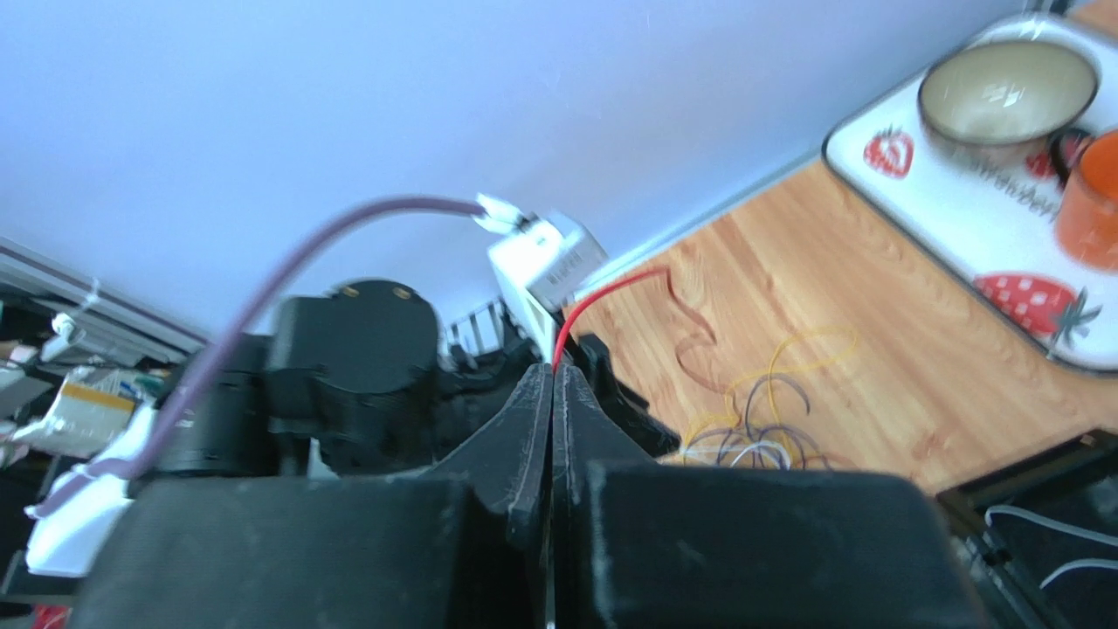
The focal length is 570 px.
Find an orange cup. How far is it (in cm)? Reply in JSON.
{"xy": [1088, 208], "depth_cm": 42.8}
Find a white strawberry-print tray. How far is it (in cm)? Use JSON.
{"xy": [972, 208], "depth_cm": 53.6}
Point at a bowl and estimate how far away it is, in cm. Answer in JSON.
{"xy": [1011, 90], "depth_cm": 53.0}
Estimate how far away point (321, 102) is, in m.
0.497
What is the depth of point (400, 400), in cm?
22.5
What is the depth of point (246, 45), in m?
0.445
